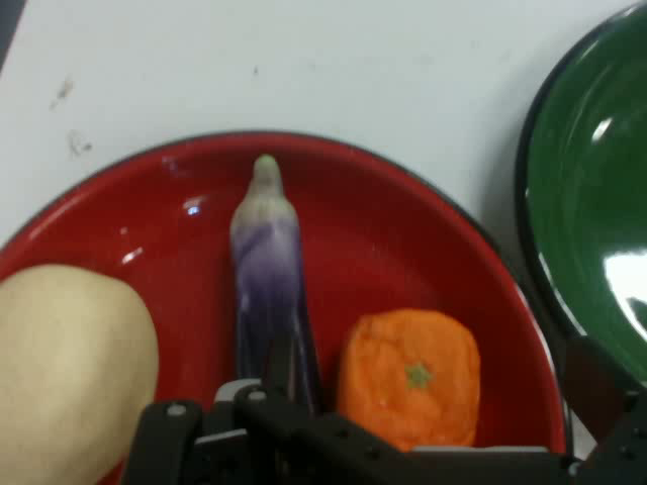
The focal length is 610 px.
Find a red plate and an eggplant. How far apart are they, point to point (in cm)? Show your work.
Red plate: pixel (389, 245), depth ≈ 27.0 cm
Eggplant: pixel (266, 236), depth ≈ 24.7 cm
Gap across the image ≈ 5.2 cm
Depth gap = 27.0 - 24.7 = 2.3 cm
Distance = √(gap across the image² + depth gap²) = √(5.2² + 2.3²) = 5.7 cm
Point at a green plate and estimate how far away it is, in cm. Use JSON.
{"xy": [582, 149], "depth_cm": 27.5}
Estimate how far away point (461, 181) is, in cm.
28.8
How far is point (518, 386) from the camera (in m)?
0.227
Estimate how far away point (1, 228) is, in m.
0.304
